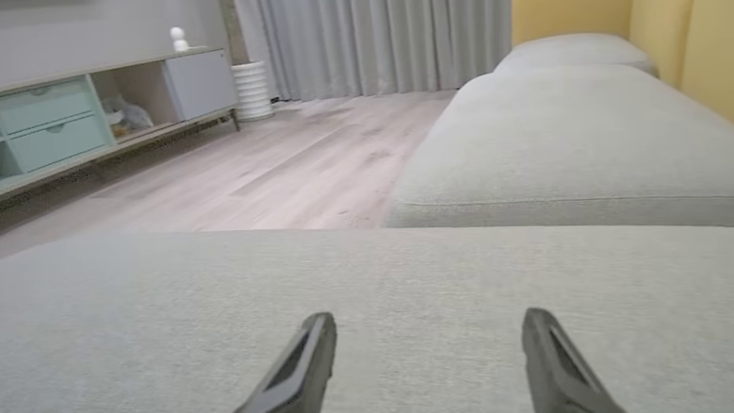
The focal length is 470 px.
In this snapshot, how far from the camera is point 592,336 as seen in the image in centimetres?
23.4

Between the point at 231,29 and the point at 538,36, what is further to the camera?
the point at 231,29

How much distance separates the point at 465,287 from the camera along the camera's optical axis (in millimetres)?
302

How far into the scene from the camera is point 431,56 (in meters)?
3.673

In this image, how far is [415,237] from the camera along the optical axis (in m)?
0.419

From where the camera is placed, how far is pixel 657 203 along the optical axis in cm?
51.9

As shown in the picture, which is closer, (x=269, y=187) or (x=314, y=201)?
(x=314, y=201)

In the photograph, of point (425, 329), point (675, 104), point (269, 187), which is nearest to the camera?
point (425, 329)

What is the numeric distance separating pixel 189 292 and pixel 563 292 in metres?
0.275

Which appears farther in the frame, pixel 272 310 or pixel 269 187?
pixel 269 187

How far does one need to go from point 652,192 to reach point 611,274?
0.297m

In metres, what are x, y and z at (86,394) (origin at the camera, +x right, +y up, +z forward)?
(-0.161, -0.108, 0.269)

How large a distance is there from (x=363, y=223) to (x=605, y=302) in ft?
3.953

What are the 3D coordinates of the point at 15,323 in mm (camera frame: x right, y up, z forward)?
(-270, -91, 373)

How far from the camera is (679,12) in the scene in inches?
54.07

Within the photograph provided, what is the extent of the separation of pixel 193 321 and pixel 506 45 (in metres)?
3.554

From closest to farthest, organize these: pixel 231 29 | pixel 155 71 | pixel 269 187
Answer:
pixel 269 187 < pixel 155 71 < pixel 231 29

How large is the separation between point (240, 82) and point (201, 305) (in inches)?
127.85

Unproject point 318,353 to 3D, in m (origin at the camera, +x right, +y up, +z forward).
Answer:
(-0.010, -0.030, 0.093)

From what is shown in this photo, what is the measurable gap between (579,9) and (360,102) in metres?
1.649

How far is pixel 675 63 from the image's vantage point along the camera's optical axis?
140.5 centimetres

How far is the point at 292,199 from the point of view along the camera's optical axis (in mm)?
1784

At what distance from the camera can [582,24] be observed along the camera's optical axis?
2500mm
